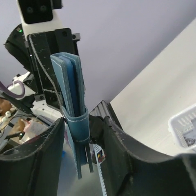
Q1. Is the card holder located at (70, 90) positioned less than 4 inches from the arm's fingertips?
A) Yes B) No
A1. A)

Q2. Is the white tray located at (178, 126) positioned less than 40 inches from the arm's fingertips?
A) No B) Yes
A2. B)

